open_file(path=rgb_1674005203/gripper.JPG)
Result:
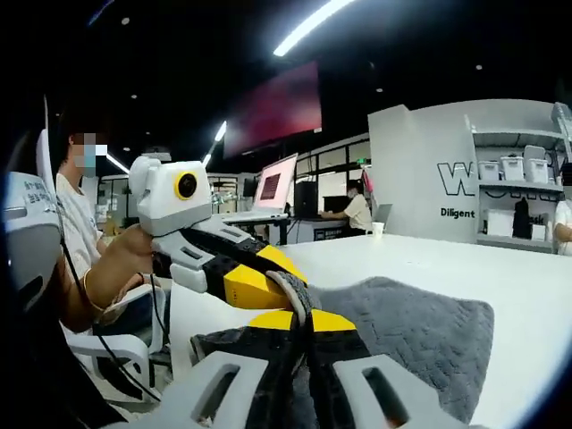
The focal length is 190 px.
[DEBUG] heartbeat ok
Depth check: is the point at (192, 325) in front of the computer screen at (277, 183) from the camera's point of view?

yes

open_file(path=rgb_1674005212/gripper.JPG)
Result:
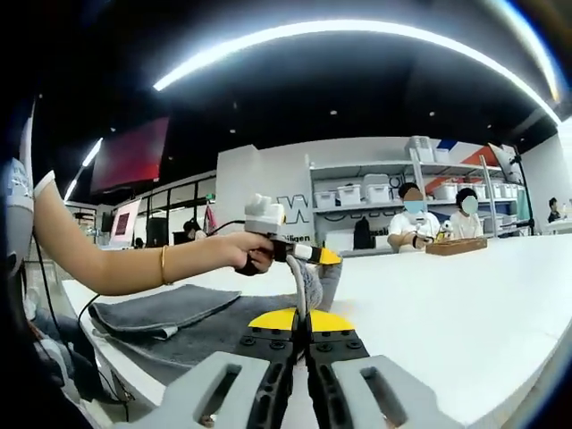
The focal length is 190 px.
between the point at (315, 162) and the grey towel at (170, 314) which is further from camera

The point at (315, 162) sits farther back.

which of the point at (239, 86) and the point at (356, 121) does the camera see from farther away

That's the point at (356, 121).

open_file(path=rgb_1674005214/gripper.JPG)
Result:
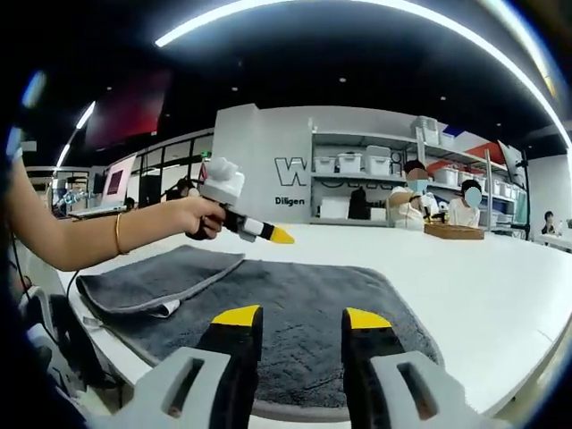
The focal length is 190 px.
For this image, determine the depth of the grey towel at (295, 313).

About 21.3 cm.

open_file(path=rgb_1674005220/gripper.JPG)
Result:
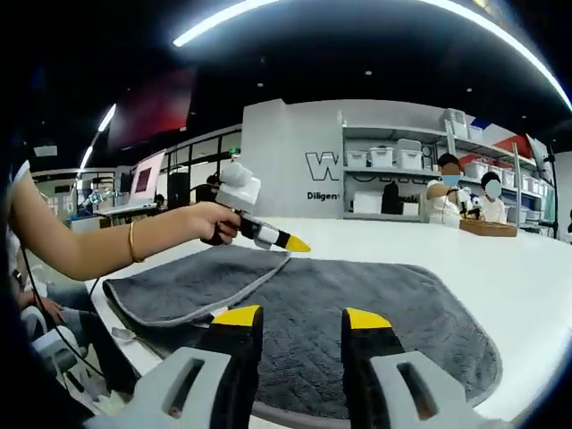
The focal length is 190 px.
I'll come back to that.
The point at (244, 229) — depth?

Looks like 32.5 cm.

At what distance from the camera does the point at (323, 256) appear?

43.9 cm.

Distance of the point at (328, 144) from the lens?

275.3 cm, roughly.

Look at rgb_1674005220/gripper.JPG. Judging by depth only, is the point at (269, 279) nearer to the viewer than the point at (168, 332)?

no

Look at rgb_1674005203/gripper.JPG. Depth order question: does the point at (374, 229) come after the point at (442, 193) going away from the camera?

no

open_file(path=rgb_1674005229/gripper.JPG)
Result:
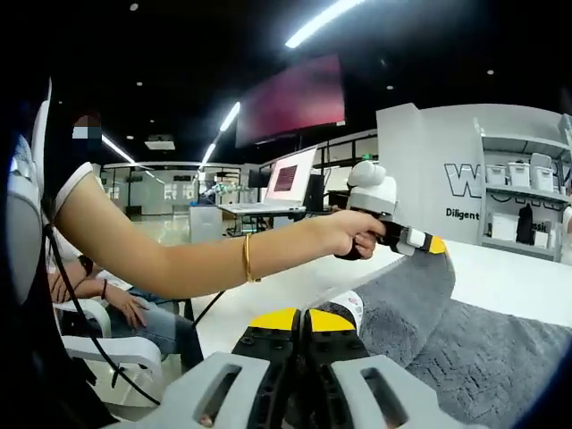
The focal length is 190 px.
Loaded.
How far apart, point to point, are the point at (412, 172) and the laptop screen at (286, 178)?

approx 235.8 cm

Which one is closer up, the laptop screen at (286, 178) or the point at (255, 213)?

The nearer one is the point at (255, 213).

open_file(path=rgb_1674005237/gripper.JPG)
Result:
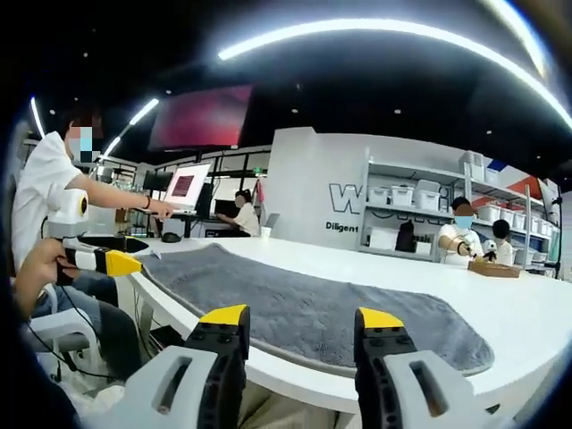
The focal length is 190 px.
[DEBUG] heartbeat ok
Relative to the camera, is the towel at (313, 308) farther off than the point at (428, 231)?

no

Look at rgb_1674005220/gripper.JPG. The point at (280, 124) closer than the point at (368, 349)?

no

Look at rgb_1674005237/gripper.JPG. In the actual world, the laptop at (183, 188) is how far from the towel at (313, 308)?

My estimate is 85.6 cm.

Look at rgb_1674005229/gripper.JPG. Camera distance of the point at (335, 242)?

Its depth is about 23.1 cm.

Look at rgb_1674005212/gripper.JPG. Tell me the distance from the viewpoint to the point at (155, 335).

That's 17.6 cm.

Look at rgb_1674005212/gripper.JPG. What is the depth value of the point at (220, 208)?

306.0 cm or so.

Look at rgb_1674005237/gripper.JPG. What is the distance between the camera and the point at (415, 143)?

About 254.1 cm from the camera.

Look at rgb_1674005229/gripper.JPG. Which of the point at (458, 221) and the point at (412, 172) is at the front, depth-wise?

The closer one is the point at (458, 221).

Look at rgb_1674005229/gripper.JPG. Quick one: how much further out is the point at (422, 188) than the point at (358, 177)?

The gap is 198.3 cm.

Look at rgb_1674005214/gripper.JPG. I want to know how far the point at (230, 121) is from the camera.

274.6 cm from the camera.

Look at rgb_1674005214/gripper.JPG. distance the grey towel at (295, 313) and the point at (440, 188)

About 324.6 cm apart.

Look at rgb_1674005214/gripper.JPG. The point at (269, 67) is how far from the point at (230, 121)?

Around 122.3 cm, point to point.

